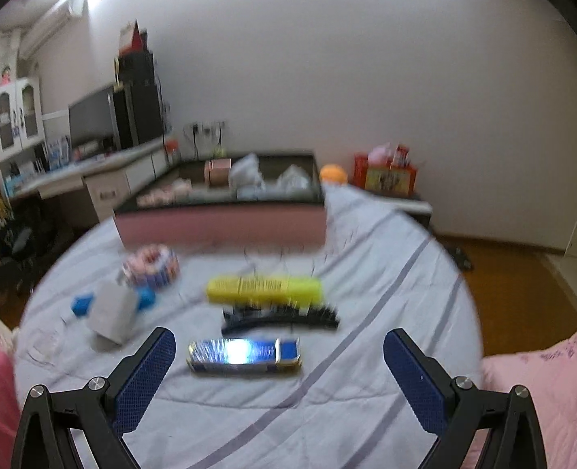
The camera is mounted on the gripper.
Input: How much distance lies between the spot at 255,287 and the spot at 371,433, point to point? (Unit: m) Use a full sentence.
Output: The real-world distance between the spot at 255,287 and the spot at 371,433 is approximately 0.147 meters.
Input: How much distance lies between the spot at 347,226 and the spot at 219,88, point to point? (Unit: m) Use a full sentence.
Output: The real-world distance between the spot at 347,226 and the spot at 219,88 is approximately 1.316 meters.
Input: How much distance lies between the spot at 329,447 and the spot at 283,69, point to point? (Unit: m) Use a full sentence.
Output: The real-world distance between the spot at 329,447 and the spot at 283,69 is approximately 1.480 meters.
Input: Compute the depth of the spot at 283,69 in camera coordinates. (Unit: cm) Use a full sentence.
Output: In this image, the depth of the spot at 283,69 is roughly 116.0 centimeters.
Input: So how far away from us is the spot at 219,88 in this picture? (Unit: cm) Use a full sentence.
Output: In this image, the depth of the spot at 219,88 is roughly 122.4 centimeters.
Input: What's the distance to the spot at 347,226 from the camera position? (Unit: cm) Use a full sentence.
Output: Measured from the camera, the spot at 347,226 is 32.1 centimeters away.
